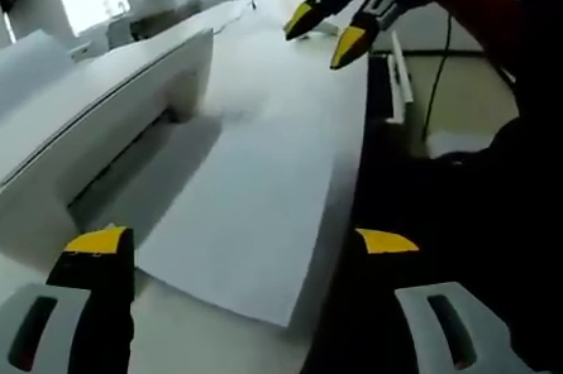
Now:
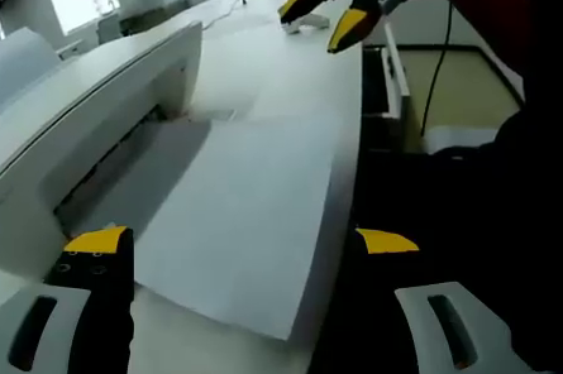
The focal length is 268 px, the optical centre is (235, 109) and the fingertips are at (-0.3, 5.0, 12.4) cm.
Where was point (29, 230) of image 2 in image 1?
[44, 224]
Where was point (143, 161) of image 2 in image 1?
[156, 161]
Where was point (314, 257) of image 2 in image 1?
[313, 254]
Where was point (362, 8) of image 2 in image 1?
[361, 26]
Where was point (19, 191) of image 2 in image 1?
[36, 186]
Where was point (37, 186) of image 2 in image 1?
[53, 182]
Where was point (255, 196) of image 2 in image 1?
[261, 196]
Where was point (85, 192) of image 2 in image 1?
[100, 189]
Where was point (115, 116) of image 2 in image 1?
[129, 118]
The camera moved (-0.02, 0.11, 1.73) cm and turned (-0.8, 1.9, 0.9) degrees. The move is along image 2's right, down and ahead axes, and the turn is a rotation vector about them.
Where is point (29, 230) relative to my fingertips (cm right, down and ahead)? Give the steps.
Same point in image 1: (44, 224)
Lens distortion: too large to triangulate
Depth ≈ 17.2 cm
Right of the camera ≈ -19.0 cm
Down from the camera ≈ 11.1 cm
Offset = (right, down, depth) − fingertips = (-19.0, 11.1, 17.2) − (-0.3, 5.0, 12.4) = (-18.7, 6.1, 4.8) cm
Would closing now pinch that exact spot? no
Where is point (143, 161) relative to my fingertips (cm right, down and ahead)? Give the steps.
Same point in image 1: (156, 161)
Lens distortion: small
Corrected for the turn = (156, 161) rotated by (0.8, -1.9, -0.9) degrees = (147, 159)
Shift in x = 147 − 143 = 4 px, too small to triangulate
Depth ≈ 32.9 cm
Right of the camera ≈ -12.0 cm
Down from the camera ≈ 6.7 cm
Offset = (right, down, depth) − fingertips = (-12.0, 6.7, 32.9) − (-0.3, 5.0, 12.4) = (-11.7, 1.7, 20.5) cm
Would closing now pinch that exact spot? no
